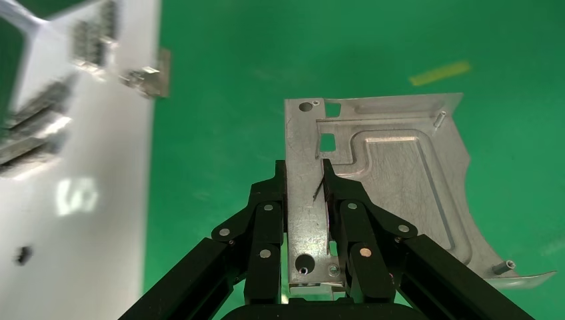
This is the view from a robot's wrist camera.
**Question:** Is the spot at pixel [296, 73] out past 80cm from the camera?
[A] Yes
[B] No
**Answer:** [B]

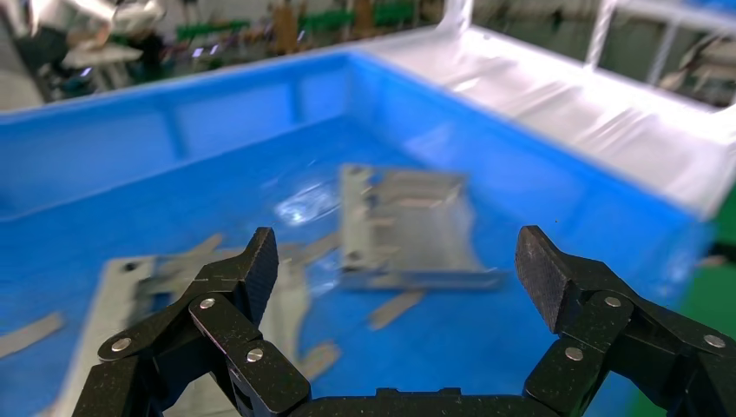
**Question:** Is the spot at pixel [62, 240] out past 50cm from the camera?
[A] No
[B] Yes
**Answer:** [A]

